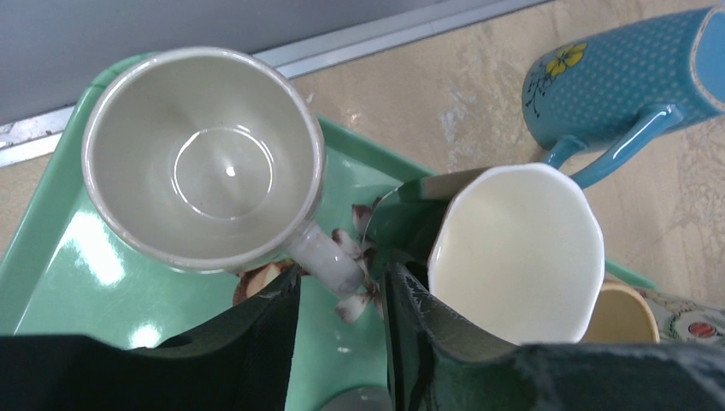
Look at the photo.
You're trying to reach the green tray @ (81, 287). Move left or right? I'd say left.
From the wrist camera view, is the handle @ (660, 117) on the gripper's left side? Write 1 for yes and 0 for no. 0
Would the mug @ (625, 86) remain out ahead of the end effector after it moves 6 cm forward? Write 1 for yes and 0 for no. 1
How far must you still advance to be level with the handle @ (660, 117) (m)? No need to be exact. Looks like 0.09 m.
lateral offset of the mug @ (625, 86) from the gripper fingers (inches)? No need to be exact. Roughly 6 in right for the mug @ (625, 86).
